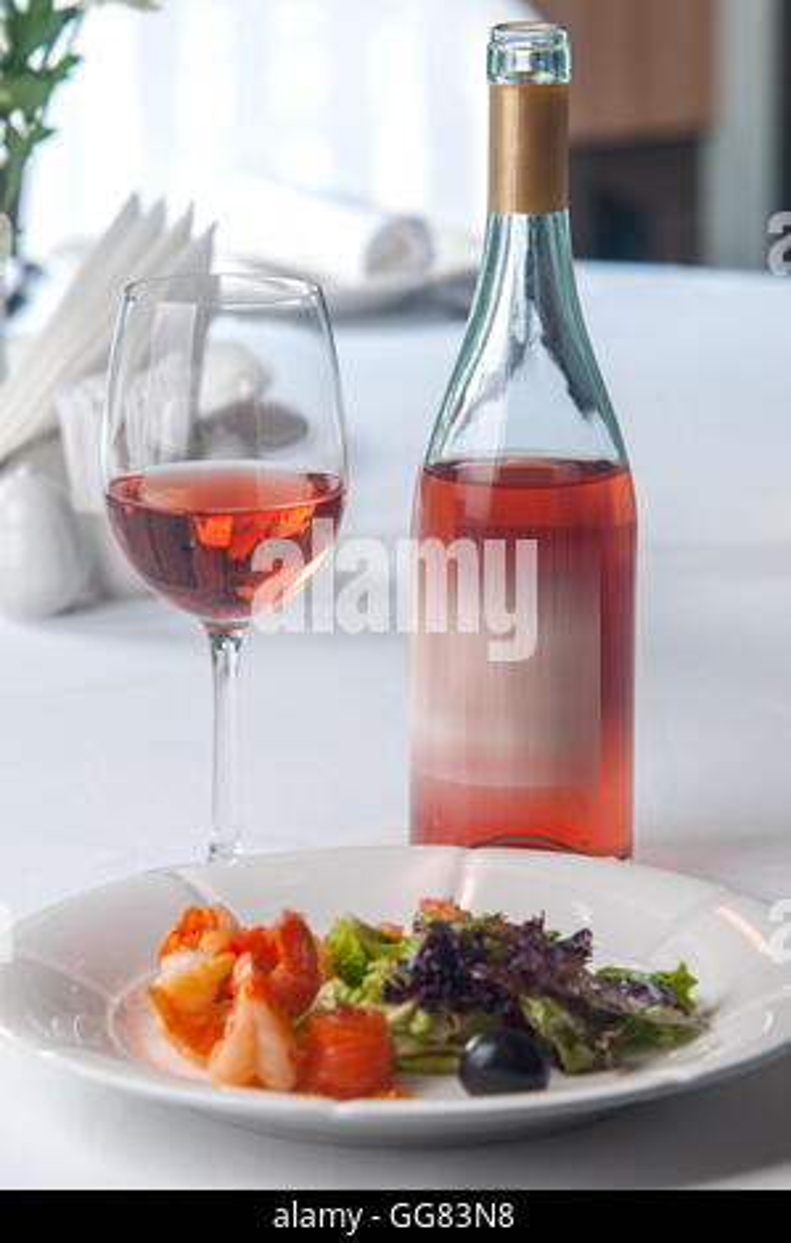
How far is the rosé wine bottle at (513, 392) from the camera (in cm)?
114.9
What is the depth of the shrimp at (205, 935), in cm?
103.3
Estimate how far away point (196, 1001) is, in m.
0.990
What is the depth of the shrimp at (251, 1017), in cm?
96.2
